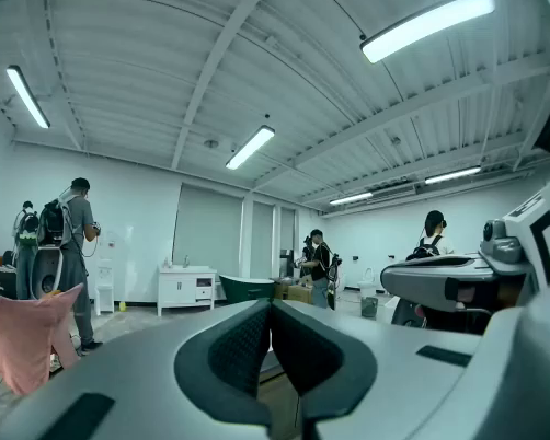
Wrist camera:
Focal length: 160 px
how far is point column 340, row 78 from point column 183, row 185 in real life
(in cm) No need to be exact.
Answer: About 329 centimeters
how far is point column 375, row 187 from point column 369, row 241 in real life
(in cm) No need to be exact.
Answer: About 155 centimeters
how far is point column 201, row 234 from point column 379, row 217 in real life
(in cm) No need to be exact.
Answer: About 465 centimeters
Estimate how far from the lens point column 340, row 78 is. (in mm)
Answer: About 1313 millimeters
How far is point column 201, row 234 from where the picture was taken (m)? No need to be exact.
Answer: About 3.29 meters
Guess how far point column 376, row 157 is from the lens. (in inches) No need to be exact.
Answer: About 104 inches
